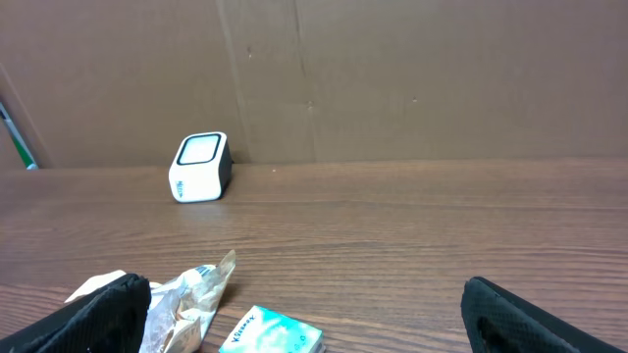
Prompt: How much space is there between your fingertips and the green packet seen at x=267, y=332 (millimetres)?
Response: 199 mm

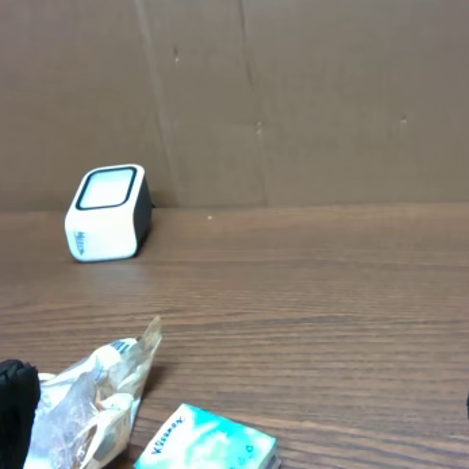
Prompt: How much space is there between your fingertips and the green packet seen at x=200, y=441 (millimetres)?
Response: 199 mm

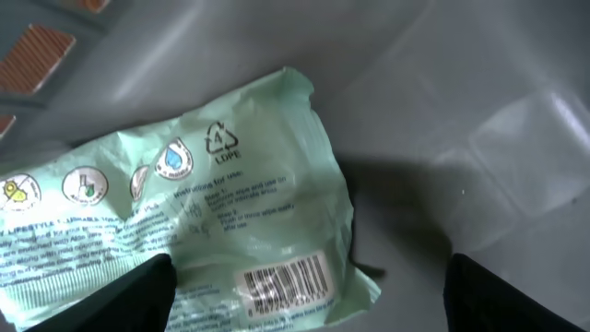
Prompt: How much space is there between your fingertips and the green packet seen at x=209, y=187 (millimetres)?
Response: 37 mm

